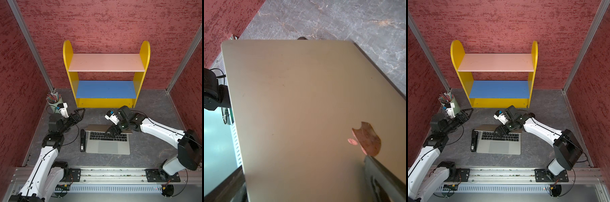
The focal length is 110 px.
Euclidean distance the spot at pixel x=266, y=176 to the laptop lid @ x=307, y=105 = 0.062 metres
distance from the spot at pixel x=396, y=24 to the spot at pixel x=392, y=183 = 0.242 metres
the spot at pixel x=219, y=155 camera depth = 0.410 metres
farthest of the laptop lid @ x=307, y=105 and the spot at pixel x=388, y=99 = The spot at pixel x=388, y=99
range to the spot at pixel x=322, y=116 = 0.110 metres
